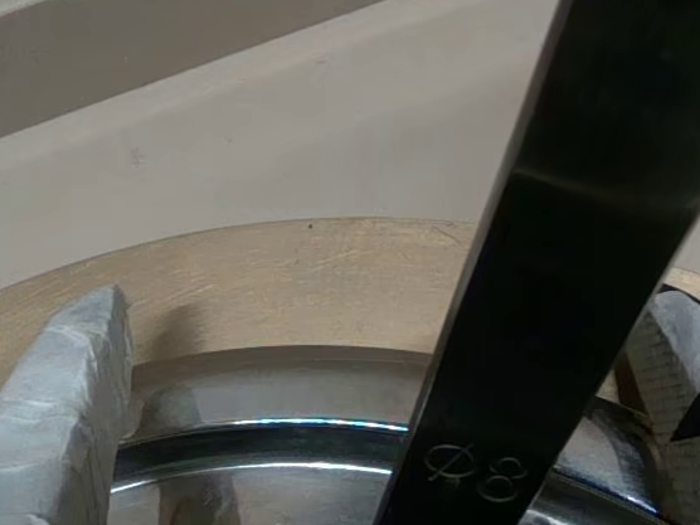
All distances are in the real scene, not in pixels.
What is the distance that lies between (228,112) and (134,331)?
5.1 cm

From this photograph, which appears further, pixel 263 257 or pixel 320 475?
pixel 263 257

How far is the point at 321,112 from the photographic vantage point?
6.35 inches

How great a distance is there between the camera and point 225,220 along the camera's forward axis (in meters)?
0.152

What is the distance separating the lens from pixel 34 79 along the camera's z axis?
0.161 meters

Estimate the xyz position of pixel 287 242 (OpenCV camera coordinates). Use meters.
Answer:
(-0.011, -0.003, 0.143)

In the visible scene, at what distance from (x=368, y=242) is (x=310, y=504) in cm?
4.7

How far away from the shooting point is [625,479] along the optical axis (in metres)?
0.091

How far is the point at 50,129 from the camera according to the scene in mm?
166

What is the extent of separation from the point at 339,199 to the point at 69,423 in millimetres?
89

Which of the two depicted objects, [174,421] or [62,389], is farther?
[174,421]

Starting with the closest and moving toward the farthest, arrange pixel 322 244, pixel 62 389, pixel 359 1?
pixel 62 389, pixel 322 244, pixel 359 1

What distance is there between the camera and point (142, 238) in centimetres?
15.2

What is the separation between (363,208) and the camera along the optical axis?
0.150 m

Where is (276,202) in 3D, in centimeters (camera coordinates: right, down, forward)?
(-1.4, -1.1, 15.3)

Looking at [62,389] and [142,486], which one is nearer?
[62,389]

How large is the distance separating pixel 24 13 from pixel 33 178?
31 mm

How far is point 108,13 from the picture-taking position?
157 millimetres

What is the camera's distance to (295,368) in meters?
0.131

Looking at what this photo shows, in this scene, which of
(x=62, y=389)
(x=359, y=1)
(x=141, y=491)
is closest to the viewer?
(x=62, y=389)

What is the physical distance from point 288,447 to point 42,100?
0.304 feet

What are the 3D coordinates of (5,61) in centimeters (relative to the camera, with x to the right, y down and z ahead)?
(-6.6, -3.8, 15.7)
